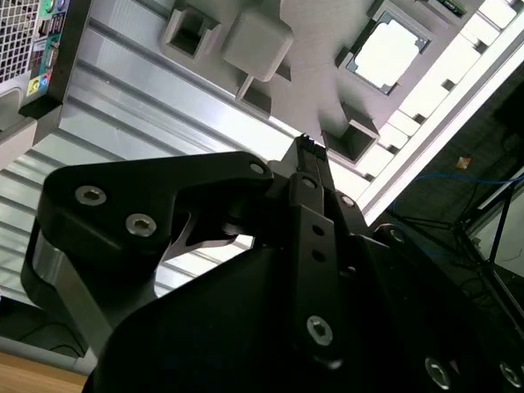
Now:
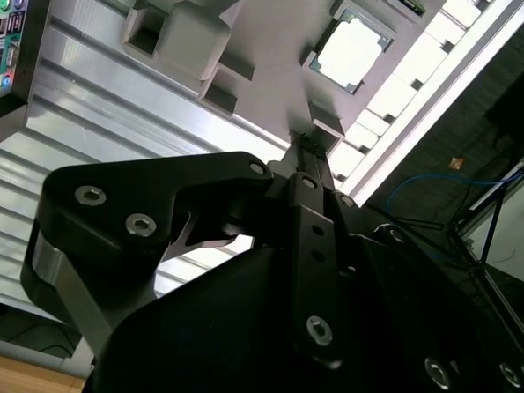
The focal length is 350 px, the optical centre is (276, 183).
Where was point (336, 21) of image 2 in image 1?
[375, 22]
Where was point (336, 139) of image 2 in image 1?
[372, 140]
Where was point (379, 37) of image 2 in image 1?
[416, 38]
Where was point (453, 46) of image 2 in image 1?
[486, 47]
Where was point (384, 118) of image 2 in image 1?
[414, 118]
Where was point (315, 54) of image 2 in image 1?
[352, 55]
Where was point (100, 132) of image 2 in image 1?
[132, 133]
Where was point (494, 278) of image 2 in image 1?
[501, 277]
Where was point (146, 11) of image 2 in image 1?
[187, 12]
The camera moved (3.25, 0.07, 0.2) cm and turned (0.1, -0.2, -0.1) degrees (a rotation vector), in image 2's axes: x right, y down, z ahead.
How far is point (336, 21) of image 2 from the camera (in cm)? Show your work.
Same point in image 1: (375, 22)
Lens distortion: small
With the camera's turn undone = (375, 22) rotated by (-0.1, 0.2, 0.1) degrees = (377, 23)
Shift in x = 377 - 336 = 41 px
Pixels from centre = 377 - 276 = 101 px
Depth = (focal length · move right - pixels from centre · move ahead) / shift = (350 · 3.25 - 101 · 0.2) / 41 = (1137.5 - 20.2) / 41 = 1117.3 / 41 = 27.3 cm
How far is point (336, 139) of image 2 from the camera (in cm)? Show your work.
Same point in image 1: (372, 140)
Lens distortion: small
With the camera's turn undone = (372, 140) rotated by (-0.1, 0.2, 0.1) degrees = (373, 141)
Shift in x = 373 - 336 = 37 px
Pixels from centre = 373 - 276 = 97 px
Depth = (focal length · move right - pixels from centre · move ahead) / shift = (350 · 3.25 - 97 · 0.2) / 37 = (1137.5 - 19.4) / 37 = 1118.1 / 37 = 30.2 cm
